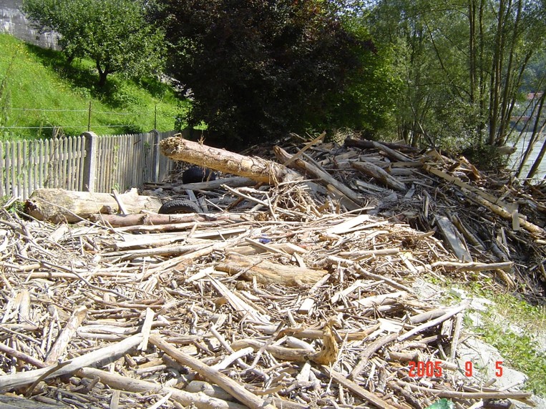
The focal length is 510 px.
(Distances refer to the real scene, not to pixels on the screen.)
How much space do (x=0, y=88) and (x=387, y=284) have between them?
11684mm

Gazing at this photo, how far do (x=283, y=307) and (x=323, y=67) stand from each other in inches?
426

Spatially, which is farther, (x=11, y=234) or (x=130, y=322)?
(x=11, y=234)

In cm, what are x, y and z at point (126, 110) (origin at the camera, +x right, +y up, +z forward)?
(-581, 373, 2022)

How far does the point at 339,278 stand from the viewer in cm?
586

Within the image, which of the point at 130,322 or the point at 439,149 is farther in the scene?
the point at 439,149

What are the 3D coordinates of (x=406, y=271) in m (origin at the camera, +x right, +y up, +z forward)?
(1.75, -0.88, 6.72)

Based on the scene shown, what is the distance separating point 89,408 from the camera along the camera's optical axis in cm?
355

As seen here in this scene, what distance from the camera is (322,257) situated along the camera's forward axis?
21.1 feet

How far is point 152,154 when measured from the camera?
11820 millimetres

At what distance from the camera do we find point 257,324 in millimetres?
4848

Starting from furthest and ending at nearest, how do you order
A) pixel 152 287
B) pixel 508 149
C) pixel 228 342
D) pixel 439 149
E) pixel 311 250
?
pixel 508 149
pixel 439 149
pixel 311 250
pixel 152 287
pixel 228 342

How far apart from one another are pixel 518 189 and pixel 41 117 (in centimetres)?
1277

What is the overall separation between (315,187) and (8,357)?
6.17 meters

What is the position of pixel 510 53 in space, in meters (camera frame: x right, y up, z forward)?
(7.82, 4.96, 16.81)

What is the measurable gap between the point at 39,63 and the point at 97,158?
12001 millimetres

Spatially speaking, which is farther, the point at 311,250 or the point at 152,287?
the point at 311,250

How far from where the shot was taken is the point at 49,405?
3277mm

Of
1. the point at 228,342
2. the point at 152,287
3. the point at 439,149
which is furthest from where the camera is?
the point at 439,149

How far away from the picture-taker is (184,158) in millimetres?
7973

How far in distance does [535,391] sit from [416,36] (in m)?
23.2

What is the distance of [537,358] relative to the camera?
5.18 metres

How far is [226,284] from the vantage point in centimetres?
564
